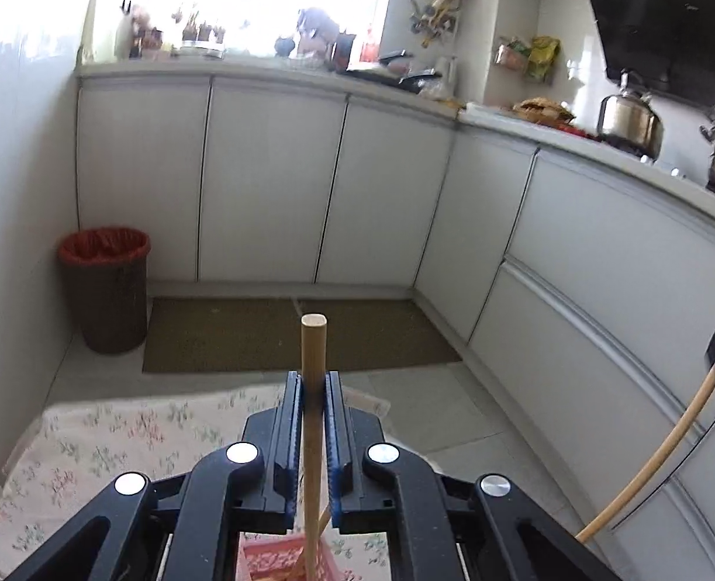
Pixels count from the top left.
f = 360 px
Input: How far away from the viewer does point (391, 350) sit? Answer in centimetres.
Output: about 115.4 centimetres
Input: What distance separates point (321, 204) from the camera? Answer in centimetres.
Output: about 111.3 centimetres
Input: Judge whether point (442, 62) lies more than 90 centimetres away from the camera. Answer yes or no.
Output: yes
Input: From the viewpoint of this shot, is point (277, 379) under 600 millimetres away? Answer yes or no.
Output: no
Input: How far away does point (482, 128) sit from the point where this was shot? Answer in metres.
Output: about 1.014 metres
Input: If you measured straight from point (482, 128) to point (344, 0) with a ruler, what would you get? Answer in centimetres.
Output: about 98.6 centimetres
